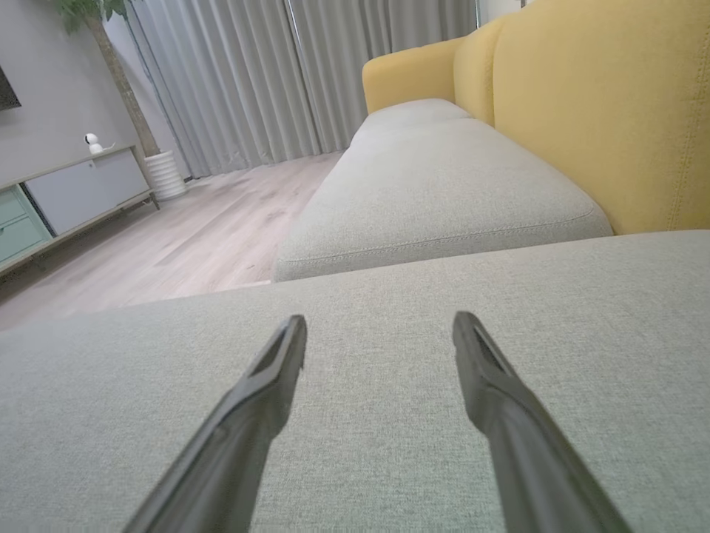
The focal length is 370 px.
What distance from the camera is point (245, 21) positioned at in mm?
3302

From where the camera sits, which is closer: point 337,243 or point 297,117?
point 337,243

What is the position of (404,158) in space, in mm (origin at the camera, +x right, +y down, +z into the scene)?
(125, -271, 934)

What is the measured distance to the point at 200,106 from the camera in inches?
144.26

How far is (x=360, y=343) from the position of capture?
28.2cm

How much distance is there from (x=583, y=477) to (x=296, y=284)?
39.6 centimetres

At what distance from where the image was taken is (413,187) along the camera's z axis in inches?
26.96

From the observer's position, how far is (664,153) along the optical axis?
1.457 feet

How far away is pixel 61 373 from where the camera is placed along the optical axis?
34.9 centimetres

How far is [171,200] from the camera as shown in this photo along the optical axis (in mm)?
3197

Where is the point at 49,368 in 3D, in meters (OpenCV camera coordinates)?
(-0.308, 0.103, 0.368)

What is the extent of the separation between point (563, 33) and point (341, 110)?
302.2 centimetres

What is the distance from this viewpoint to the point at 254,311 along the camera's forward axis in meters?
0.38

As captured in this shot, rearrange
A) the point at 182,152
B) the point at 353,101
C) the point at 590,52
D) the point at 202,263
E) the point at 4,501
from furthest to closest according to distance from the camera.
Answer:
1. the point at 182,152
2. the point at 353,101
3. the point at 202,263
4. the point at 590,52
5. the point at 4,501

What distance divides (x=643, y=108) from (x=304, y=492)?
59.5 centimetres

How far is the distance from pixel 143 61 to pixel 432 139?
11.791 ft

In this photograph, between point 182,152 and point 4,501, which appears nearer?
point 4,501

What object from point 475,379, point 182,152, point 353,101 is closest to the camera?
point 475,379

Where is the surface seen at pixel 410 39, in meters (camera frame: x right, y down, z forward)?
(0.470, -1.916, 3.192)

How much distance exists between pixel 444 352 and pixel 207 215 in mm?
2411

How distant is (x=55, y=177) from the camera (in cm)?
212.5

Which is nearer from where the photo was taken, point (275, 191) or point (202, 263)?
point (202, 263)

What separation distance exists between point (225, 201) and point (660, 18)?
262.6 centimetres
